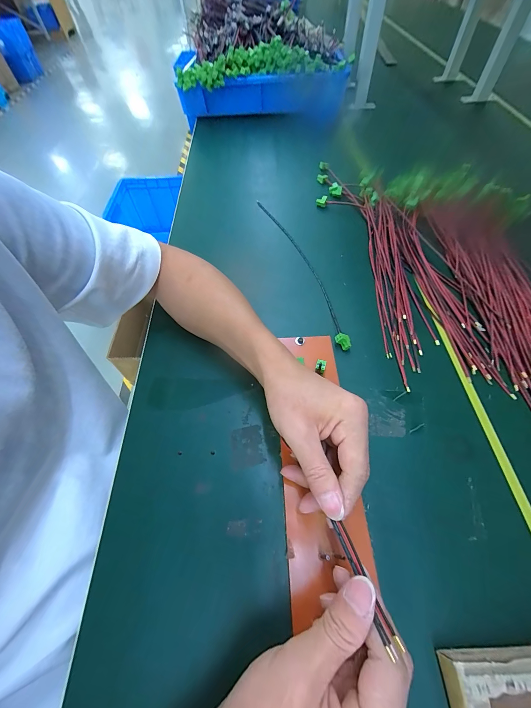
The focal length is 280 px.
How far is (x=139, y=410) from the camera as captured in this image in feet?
1.071

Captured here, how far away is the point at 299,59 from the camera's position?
0.697m

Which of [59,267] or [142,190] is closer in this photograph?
[59,267]

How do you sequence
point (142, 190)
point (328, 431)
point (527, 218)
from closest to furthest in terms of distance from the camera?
point (328, 431), point (527, 218), point (142, 190)

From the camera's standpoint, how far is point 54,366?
26.1 cm

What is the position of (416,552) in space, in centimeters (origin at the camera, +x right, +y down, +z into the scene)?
(13.4, 17.8, 24.8)

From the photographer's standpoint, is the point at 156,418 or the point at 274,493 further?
the point at 156,418

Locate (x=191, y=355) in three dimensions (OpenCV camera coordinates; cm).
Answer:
(-9.4, 0.2, 35.5)

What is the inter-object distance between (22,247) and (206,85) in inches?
29.55

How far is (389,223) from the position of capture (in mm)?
471

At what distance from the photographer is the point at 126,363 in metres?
0.784

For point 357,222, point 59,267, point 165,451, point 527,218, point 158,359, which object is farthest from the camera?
point 527,218

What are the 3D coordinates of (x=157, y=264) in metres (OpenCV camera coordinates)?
(-0.131, -0.108, 0.335)

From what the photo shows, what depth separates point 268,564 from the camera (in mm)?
241

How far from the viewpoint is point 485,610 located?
0.735 feet

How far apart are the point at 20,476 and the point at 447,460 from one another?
0.385 meters

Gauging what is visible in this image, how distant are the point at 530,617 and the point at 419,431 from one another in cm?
15.4

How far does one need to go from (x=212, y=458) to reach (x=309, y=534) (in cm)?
11.6

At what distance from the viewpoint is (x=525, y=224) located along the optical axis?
617 millimetres

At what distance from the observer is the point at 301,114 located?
67.3cm

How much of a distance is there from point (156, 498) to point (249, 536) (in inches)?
3.89

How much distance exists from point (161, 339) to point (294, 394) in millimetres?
218

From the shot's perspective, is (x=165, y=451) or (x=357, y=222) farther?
(x=357, y=222)
